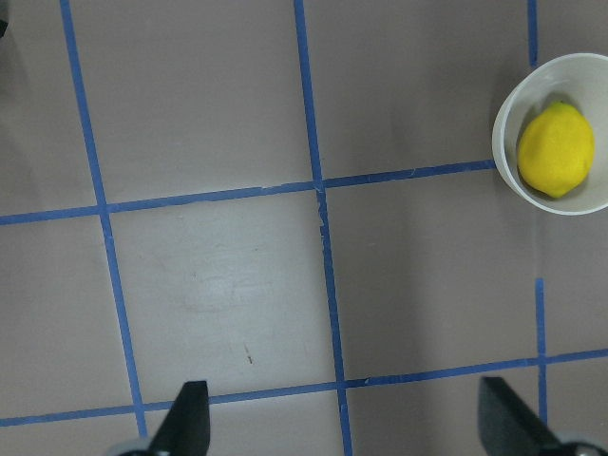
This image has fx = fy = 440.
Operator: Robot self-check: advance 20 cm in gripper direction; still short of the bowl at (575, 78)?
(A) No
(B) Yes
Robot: B
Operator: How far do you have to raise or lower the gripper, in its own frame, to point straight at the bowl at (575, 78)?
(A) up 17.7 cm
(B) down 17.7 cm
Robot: A
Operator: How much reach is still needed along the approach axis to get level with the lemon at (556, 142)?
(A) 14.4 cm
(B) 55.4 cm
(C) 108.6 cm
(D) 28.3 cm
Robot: D
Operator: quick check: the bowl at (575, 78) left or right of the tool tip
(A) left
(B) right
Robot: B
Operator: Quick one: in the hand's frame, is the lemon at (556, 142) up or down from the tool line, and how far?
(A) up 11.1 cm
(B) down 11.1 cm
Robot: A
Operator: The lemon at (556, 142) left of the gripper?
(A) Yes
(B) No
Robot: B
